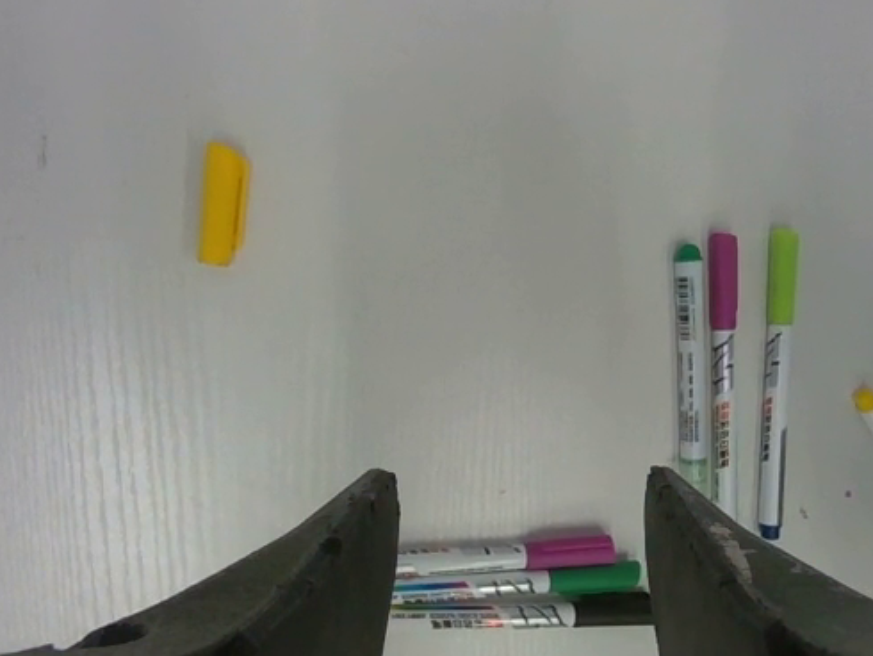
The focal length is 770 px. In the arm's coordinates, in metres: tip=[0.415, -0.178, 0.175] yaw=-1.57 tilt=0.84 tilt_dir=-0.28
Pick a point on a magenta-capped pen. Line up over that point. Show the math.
Magenta-capped pen: pixel (724, 243)
Spot straight below the gripper: (403, 402)
Gap right in the picture ≈ 0.137 m
Gap up in the picture ≈ 0.064 m
Picture right, in the arm's axes = (cos(yaw), sin(yaw)) = (cos(-1.57), sin(-1.57)) = (0.001, -1.000)
Picture up, in the arm's axes = (-sin(yaw), cos(yaw)) = (1.000, 0.001)
Move = gap right × picture right + gap up × picture up = 0.137 × (0.001, -1.000) + 0.064 × (1.000, 0.001) = (0.064, -0.137) m
New position = tip + move = (0.415, -0.178) + (0.064, -0.137) = (0.479, -0.315) m
Distance to move = √(0.064² + (-0.137)²) = 0.151 m
Lined up before moving (within 0.02 m)? 0.151 ≥ 0.02, so no
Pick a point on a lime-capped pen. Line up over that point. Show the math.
Lime-capped pen: pixel (781, 237)
Spot straight below the gripper: (403, 402)
Gap right in the picture ≈ 0.167 m
Gap up in the picture ≈ 0.067 m
Picture right, in the arm's axes = (cos(yaw), sin(yaw)) = (cos(-1.57), sin(-1.57)) = (0.001, -1.000)
Picture up, in the arm's axes = (-sin(yaw), cos(yaw)) = (1.000, 0.001)
Move = gap right × picture right + gap up × picture up = 0.167 × (0.001, -1.000) + 0.067 × (1.000, 0.001) = (0.067, -0.167) m
New position = tip + move = (0.415, -0.178) + (0.067, -0.167) = (0.482, -0.345) m
Distance to move = √(0.067² + (-0.167)²) = 0.180 m
Lined up before moving (within 0.02 m)? 0.180 ≥ 0.02, so no
